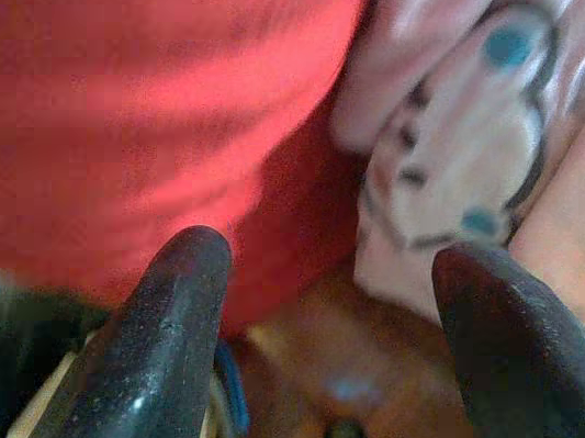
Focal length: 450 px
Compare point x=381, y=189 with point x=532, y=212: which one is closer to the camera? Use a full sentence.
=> Of the two, point x=381, y=189 and point x=532, y=212, the one nearest the camera is point x=532, y=212.
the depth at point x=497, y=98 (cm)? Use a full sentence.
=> As far as I can tell, point x=497, y=98 is 28.1 cm from the camera.
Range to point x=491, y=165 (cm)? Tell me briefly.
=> Point x=491, y=165 sits 30.6 cm from the camera.
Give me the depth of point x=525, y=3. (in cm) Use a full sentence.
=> From where the picture was taken, point x=525, y=3 is about 25.7 cm away.
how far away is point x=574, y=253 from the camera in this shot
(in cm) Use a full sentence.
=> As far as I can tell, point x=574, y=253 is 28.8 cm from the camera.
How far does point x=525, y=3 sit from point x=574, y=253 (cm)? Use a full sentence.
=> Point x=525, y=3 lies at a distance from point x=574, y=253 of about 15.9 cm.
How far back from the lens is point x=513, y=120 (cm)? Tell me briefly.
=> The distance from the camera to point x=513, y=120 is 28.4 cm.
